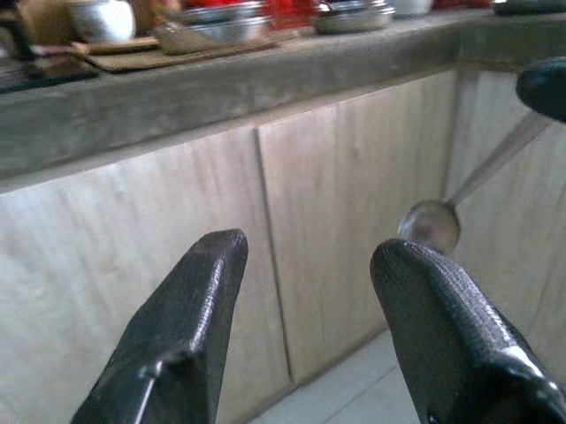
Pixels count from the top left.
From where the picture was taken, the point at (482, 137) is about 78.0 centimetres away.
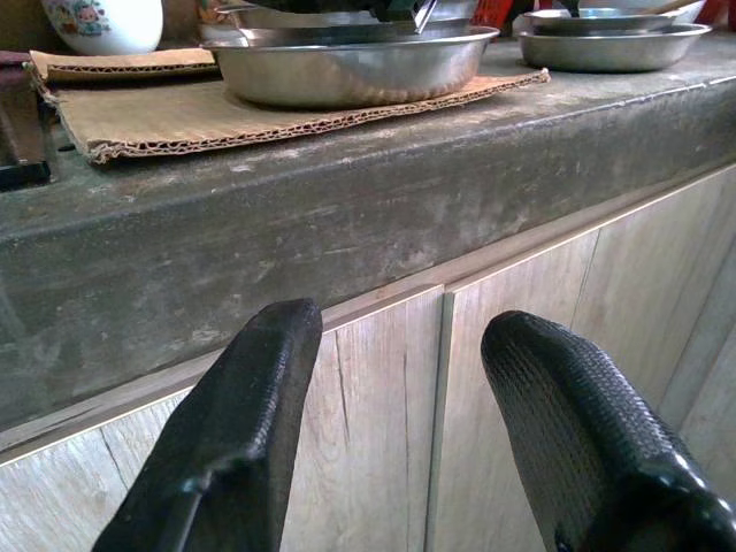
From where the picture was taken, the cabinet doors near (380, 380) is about 29.3 centimetres away.
